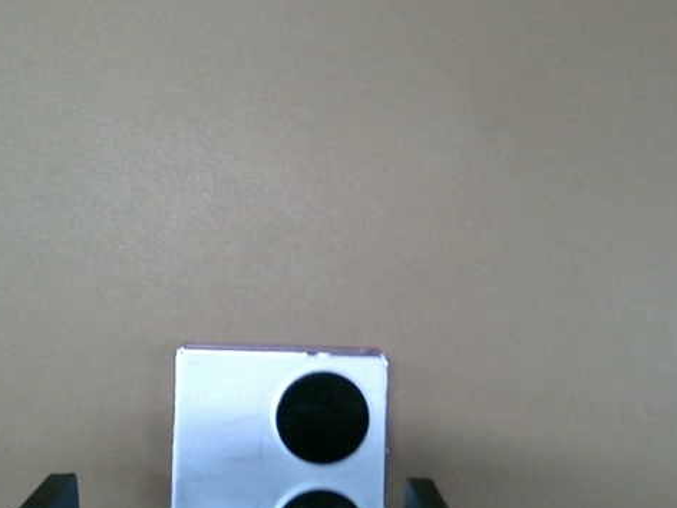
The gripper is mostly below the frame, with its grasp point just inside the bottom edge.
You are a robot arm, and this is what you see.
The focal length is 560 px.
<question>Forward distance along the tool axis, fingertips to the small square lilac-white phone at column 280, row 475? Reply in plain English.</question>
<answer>The forward offset of the small square lilac-white phone at column 280, row 475 from the gripper's fingertips along the gripper's axis is 2.3 centimeters.</answer>
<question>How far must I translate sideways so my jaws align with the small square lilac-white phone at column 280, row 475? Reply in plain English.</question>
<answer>The lateral offset of the small square lilac-white phone at column 280, row 475 from the gripper fingertips is 1.0 centimeters right.</answer>
